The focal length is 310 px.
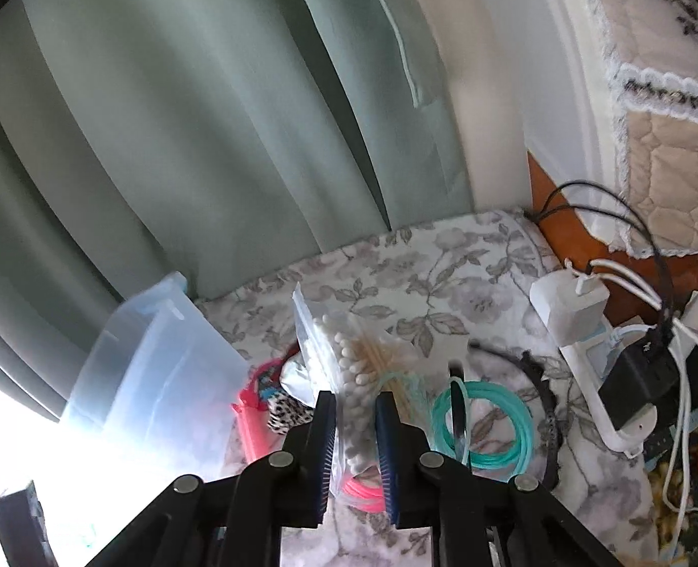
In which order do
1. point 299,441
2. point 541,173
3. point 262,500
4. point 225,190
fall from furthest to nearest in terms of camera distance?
point 225,190 > point 541,173 > point 299,441 > point 262,500

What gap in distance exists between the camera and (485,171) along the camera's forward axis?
1.276 ft

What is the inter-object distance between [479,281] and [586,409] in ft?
0.626

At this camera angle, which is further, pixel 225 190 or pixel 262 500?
pixel 225 190

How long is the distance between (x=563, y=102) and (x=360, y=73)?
0.689ft

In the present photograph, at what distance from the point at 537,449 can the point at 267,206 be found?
0.434 metres

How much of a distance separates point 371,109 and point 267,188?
0.179 meters

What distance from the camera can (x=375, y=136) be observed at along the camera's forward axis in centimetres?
34.7

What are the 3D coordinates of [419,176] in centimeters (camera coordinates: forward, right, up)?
(39.5, 9.4, 14.5)

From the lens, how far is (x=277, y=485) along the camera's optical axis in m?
0.065

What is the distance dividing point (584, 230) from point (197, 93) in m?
0.447

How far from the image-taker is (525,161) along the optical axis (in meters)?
0.358

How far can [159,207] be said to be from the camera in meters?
0.407

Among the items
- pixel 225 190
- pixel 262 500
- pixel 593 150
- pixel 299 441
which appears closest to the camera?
pixel 262 500

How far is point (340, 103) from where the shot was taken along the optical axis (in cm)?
31.8

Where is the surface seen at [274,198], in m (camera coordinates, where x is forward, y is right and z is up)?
(0.423, -0.105, 0.122)

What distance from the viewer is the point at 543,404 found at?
0.212m

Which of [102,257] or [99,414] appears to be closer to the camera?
[99,414]

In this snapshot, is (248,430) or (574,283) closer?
(574,283)

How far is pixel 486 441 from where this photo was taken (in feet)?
0.702

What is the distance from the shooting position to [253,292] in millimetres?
533

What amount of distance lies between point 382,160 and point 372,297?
0.176 m

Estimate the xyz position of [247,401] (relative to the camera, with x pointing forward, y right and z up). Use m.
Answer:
(0.332, -0.120, -0.135)
